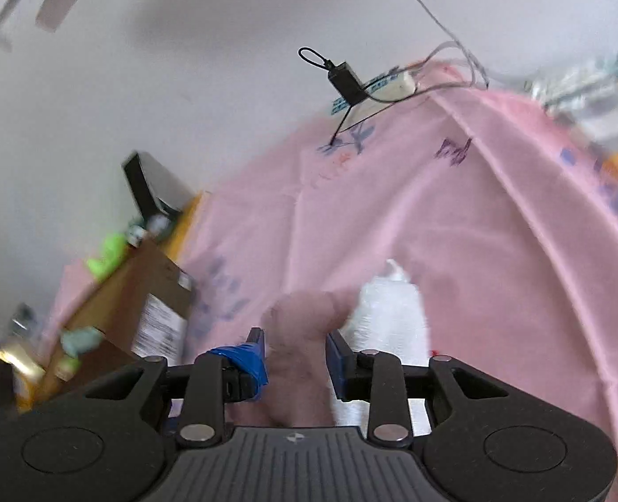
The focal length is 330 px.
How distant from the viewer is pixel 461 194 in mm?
286

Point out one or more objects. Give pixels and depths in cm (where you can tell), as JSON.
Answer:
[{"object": "pink bear", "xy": [298, 349]}, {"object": "white plush", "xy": [390, 317], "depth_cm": 17.0}]

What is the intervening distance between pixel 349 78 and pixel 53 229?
38.70 inches

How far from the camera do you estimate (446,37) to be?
521mm

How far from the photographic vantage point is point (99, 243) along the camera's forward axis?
873mm

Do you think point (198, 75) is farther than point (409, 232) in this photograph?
Yes

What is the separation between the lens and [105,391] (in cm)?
6.4

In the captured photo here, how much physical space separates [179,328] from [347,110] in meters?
0.429

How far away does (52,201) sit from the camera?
764 mm

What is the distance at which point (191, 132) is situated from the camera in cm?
67.0

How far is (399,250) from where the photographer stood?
0.948ft

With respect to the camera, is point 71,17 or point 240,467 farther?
point 71,17

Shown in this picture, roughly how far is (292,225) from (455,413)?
382mm

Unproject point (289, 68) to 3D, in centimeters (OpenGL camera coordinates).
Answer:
(-3.6, 36.3, -58.6)

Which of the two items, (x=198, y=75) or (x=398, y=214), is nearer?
(x=398, y=214)

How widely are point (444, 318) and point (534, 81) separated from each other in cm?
62.7

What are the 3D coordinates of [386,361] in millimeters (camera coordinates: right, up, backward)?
(22, -31, -87)

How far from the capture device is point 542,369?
148 mm
